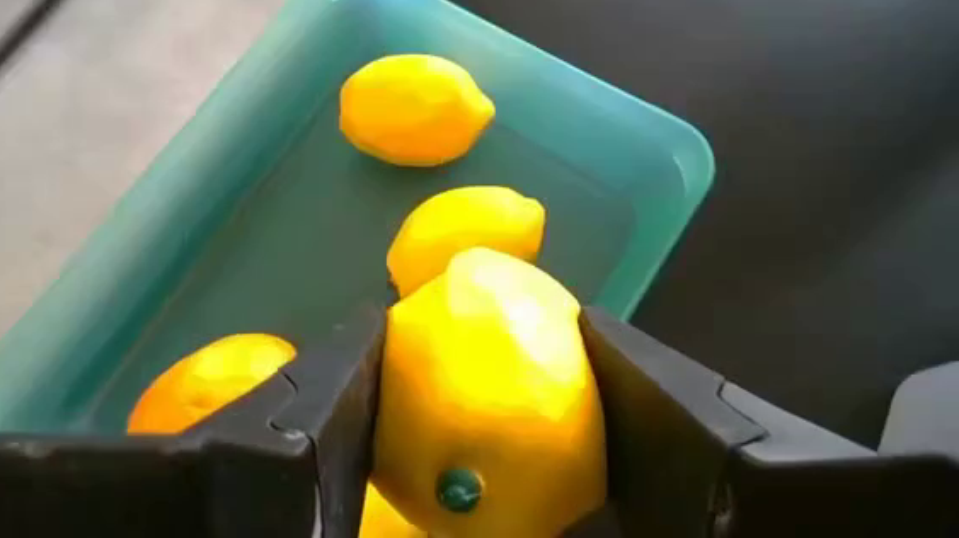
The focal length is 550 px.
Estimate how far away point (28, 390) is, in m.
0.23
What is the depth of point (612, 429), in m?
0.08
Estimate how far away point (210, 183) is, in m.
0.26
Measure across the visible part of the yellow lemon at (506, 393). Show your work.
Physical span ≈ 3.4 cm
Edges: (380, 393), (597, 393)
Span in the image = 597 - 380 = 217 px
